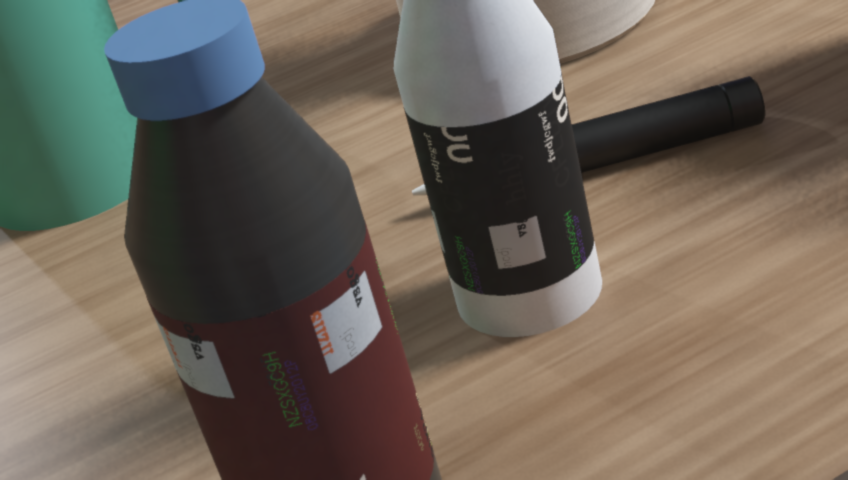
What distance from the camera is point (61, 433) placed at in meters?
0.41

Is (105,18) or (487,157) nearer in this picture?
(487,157)

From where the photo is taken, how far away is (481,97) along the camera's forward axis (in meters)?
0.35

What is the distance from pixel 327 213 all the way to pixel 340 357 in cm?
3.3

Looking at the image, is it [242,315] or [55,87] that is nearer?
[242,315]

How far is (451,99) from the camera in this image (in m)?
0.35

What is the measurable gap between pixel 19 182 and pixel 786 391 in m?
0.30

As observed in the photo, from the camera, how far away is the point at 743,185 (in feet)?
1.43

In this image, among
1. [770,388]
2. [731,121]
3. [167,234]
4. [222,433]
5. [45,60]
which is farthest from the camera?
[45,60]

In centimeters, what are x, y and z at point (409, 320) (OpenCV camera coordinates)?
(-0.4, 2.5, 41.5)

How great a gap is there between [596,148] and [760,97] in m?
0.06

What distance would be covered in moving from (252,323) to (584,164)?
202mm

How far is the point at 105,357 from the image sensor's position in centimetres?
43.7

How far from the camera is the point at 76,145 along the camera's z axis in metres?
0.51

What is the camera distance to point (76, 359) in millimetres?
440

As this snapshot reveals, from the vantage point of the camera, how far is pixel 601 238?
428 millimetres

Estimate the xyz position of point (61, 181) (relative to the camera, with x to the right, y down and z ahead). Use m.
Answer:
(-0.138, -0.022, 0.514)

